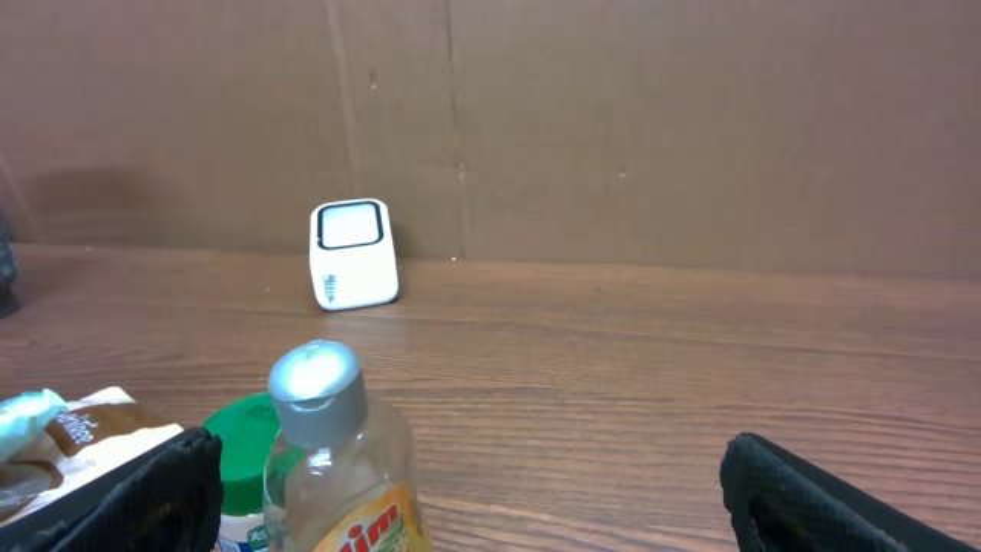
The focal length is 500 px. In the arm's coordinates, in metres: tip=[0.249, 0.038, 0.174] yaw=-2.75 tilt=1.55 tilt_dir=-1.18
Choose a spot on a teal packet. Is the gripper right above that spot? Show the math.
Teal packet: pixel (25, 423)
Where the gripper would land: below the image
Offset right in the image ~ -0.297 m
Offset up in the image ~ 0.167 m
Image right, in the arm's axes = (cos(yaw), sin(yaw)) = (cos(-2.75), sin(-2.75)) = (-0.924, -0.382)
Image up, in the arm's axes = (-sin(yaw), cos(yaw)) = (0.382, -0.924)
Move = offset right * image right + offset up * image up = -0.297 * (-0.924, -0.382) + 0.167 * (0.382, -0.924) = (0.338, -0.041) m
Target = tip + move = (0.249, 0.038) + (0.338, -0.041) = (0.587, -0.003) m
Length of the move = sqrt(0.338**2 + (-0.041)**2) = 0.340 m
Lined up (within 0.02 m)? 0.340 >= 0.02, so no
